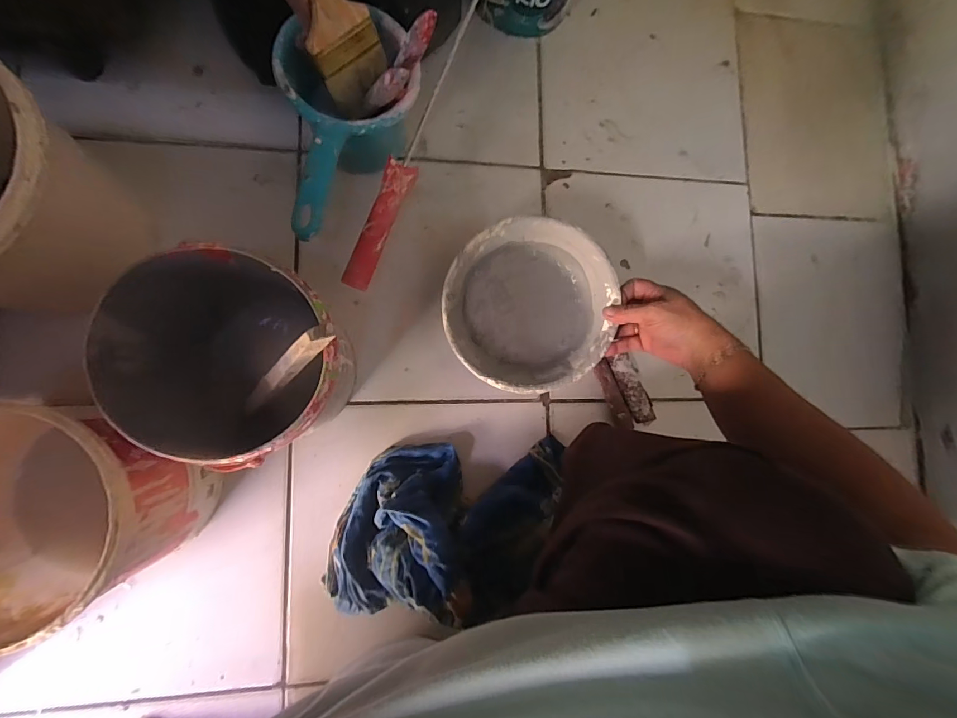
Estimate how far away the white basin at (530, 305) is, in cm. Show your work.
Endpoints: (440, 300), (621, 300)
Real size ≈ 21.9 cm
Size in pixels = 621 - 440 = 181 px
Focal length ≈ 430 px
Distance from the camera = focal length * real size / size in pixels = 430 * 21.9 / 181 = 52.0 cm
